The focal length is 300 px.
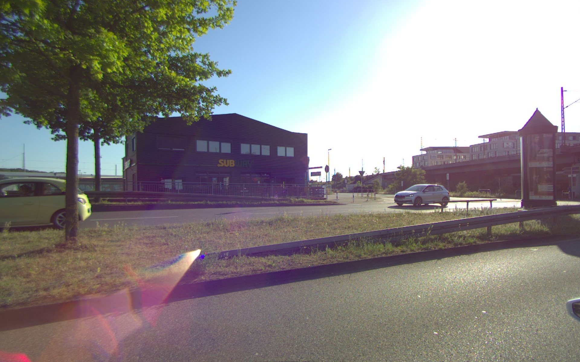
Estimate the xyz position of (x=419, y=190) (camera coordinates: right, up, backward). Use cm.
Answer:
(867, -64, -1989)

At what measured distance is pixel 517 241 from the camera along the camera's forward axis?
7580 mm

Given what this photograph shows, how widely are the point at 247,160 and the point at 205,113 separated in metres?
24.2

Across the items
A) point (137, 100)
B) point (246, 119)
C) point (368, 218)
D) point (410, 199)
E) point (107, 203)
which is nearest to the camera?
point (137, 100)

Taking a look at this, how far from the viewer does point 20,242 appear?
20.4 ft

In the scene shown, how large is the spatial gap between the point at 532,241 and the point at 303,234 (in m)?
5.95

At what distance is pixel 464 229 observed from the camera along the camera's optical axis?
8.27 metres

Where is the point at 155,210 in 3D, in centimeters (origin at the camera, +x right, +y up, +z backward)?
(-606, -128, -1344)

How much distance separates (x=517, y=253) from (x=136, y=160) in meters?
25.9

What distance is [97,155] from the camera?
14.9m

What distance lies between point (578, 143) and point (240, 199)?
157ft

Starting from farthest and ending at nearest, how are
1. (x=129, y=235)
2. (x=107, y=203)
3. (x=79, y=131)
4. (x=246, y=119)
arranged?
(x=246, y=119) → (x=79, y=131) → (x=107, y=203) → (x=129, y=235)

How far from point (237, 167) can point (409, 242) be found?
25148mm

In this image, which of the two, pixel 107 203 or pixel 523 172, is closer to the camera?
pixel 107 203

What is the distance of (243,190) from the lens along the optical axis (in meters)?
21.1

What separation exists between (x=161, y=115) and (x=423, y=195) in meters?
17.6

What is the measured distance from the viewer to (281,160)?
33112 millimetres

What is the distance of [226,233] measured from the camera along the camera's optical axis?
756 centimetres

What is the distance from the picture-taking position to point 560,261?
5634mm

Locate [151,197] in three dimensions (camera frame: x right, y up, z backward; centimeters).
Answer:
(-838, -95, -1813)

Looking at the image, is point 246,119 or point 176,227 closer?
point 176,227

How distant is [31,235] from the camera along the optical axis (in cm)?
657

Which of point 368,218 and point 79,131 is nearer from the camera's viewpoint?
point 368,218
